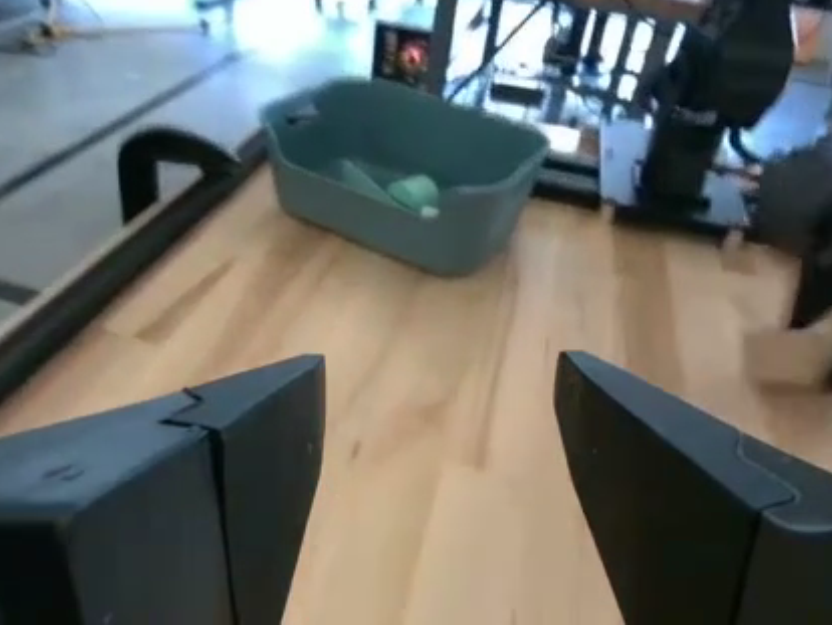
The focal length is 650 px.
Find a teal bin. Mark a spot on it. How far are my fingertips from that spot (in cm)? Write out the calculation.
Where the fingertips would meet: pixel (440, 383), depth ≈ 11.0 cm
Teal bin: pixel (402, 169), depth ≈ 59.3 cm
Ahead = object depth − fingertip depth = 59.3 − 11.0 = 48.3 cm
Right of the fingertips ≈ 1.0 cm
Down from the fingertips ≈ -11.0 cm
Total distance = √(ahead² + right² + down²) = √(48.3² + 1.0² + (-11.0)²) = 49.5 cm
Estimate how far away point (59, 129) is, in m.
2.532
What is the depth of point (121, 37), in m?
3.541
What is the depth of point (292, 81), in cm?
320.4
